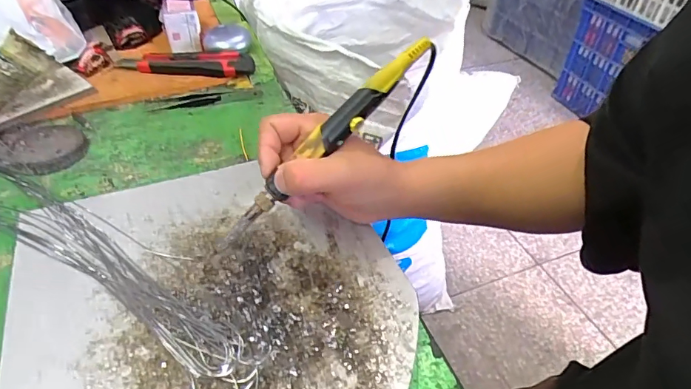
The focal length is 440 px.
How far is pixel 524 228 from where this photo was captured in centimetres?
36.6

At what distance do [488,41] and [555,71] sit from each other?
484 millimetres

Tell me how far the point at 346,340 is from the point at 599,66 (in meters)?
1.839

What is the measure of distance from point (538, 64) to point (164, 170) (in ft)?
7.151

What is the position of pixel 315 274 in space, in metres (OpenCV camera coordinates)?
(-0.022, 0.057, 0.322)

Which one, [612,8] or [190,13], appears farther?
[612,8]

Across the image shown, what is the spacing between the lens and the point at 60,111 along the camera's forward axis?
0.486 metres

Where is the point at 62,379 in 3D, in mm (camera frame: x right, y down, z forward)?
(-165, 108, 260)

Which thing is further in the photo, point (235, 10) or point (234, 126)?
point (235, 10)

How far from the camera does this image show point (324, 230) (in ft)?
1.157

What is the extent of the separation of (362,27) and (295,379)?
715 mm

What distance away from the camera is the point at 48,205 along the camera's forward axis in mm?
376

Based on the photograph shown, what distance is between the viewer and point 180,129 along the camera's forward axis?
0.473 meters

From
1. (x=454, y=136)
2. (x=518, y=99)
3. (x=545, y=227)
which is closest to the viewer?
(x=545, y=227)

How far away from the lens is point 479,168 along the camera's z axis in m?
0.336

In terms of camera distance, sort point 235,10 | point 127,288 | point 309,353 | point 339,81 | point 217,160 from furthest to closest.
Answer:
point 235,10 → point 339,81 → point 217,160 → point 127,288 → point 309,353

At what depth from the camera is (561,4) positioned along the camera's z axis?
1.941 m

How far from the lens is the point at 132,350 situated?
0.275m

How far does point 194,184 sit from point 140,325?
0.139 meters

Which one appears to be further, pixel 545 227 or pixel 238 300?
pixel 545 227

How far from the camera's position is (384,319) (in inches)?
11.61

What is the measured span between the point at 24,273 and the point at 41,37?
35.1cm

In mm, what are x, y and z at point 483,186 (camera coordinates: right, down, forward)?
(104, -6, 335)
